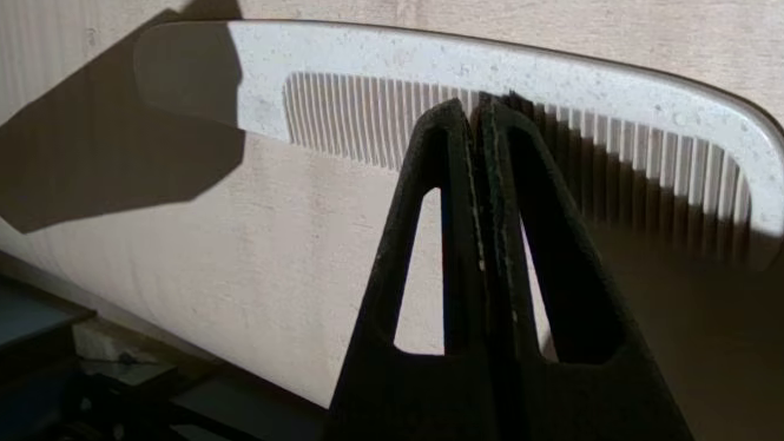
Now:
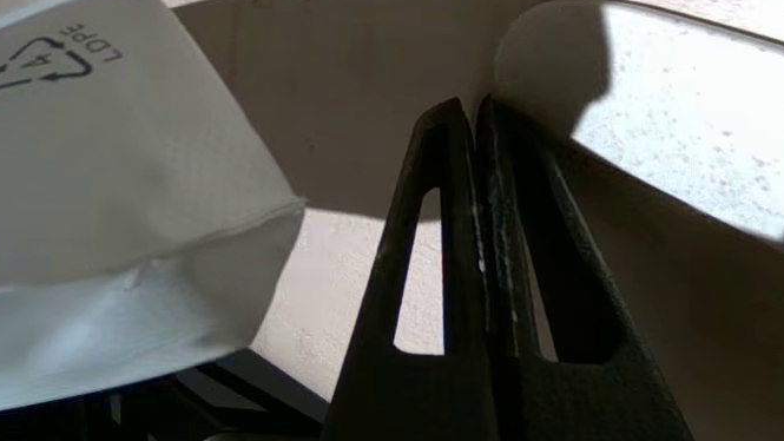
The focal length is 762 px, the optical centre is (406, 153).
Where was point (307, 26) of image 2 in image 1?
[119, 50]
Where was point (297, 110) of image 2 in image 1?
[125, 112]
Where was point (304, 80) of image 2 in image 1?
[125, 89]
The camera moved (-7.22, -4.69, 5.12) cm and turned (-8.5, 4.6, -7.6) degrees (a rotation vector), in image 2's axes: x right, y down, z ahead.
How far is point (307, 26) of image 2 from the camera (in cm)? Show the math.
In image 1: (119, 50)
Lens distortion: small
With the camera's turn undone = (119, 50) rotated by (8.5, -4.6, 7.6) degrees = (60, -118)
Shift in x = 60 - 307 = -247 px
Pixels from centre = 60 - 406 = -346 px
Depth = (focal length · move right - pixels from centre · move ahead) / shift = (762 · (-7.22) - (-346) · 5.12) / (-247) = (-5501.64 - (-1771.52)) / (-247) = -3730.12 / (-247) = 15.1 cm
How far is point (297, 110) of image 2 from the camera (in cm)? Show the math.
In image 1: (125, 112)
Lens distortion: small
With the camera's turn undone = (125, 112) rotated by (8.5, -4.6, 7.6) degrees = (62, -50)
Shift in x = 62 - 297 = -235 px
Pixels from centre = 62 - 406 = -344 px
Depth = (focal length · move right - pixels from centre · move ahead) / shift = (762 · (-7.22) - (-344) · 5.12) / (-235) = (-5501.64 - (-1761.28)) / (-235) = -3740.36 / (-235) = 15.9 cm
